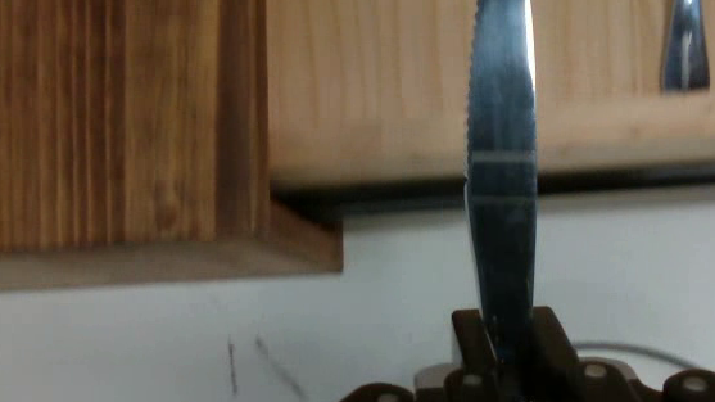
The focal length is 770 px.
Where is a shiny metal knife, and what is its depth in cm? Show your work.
Position in the image: (502, 190)
Edges: (467, 160), (535, 160)
Span in the image = 535 - 467 = 68 px
Real span ~ 1.5 cm
Distance from the camera = focal length * real span / span in the image = 770 * 1.5 / 68 = 17.0 cm
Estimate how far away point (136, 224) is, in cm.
27.5
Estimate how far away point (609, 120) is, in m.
0.272
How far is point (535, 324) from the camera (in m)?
0.183
